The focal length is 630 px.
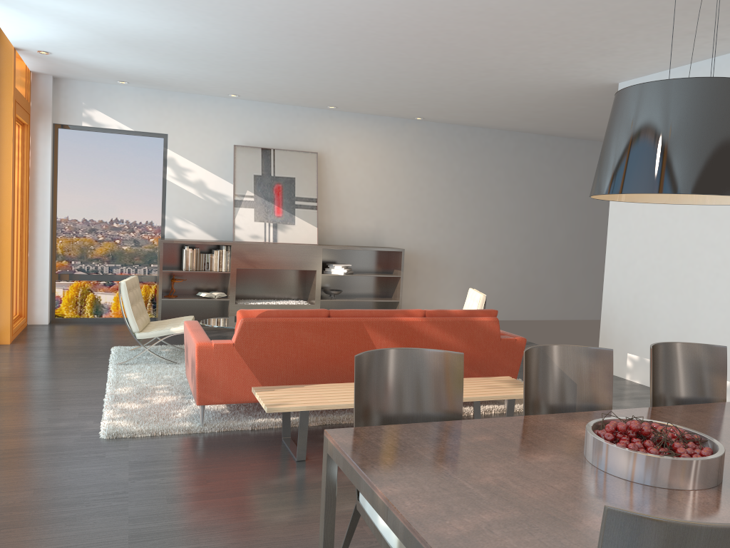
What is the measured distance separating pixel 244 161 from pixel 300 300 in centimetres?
209

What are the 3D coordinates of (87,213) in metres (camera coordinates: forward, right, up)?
(8.38, -3.68, 0.73)

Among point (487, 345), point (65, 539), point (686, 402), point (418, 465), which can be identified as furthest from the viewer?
point (487, 345)

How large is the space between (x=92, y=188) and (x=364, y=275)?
12.6ft

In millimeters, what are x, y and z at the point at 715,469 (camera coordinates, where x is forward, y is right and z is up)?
(1954, 1083, -620)

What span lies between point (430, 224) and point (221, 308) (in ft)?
11.6

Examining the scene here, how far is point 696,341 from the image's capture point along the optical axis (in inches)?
230

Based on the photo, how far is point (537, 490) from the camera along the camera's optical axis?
1.87m

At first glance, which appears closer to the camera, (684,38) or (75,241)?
(684,38)

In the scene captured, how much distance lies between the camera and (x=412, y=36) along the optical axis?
5.57 m

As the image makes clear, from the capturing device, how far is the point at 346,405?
394 cm

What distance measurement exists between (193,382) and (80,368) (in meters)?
2.08

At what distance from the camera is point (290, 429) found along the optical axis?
4.27 meters

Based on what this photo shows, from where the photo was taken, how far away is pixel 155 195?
865 centimetres

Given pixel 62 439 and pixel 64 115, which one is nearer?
pixel 62 439

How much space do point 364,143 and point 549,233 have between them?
3.67 meters

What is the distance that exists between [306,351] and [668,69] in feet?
15.0

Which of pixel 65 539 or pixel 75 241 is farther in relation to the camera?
pixel 75 241

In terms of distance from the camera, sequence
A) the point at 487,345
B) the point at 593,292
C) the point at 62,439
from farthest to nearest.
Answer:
the point at 593,292 → the point at 487,345 → the point at 62,439

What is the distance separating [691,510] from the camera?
1.78m

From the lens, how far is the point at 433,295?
1017cm

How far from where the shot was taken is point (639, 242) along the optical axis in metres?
6.52

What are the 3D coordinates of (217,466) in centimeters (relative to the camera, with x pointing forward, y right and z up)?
(375, -87, -117)
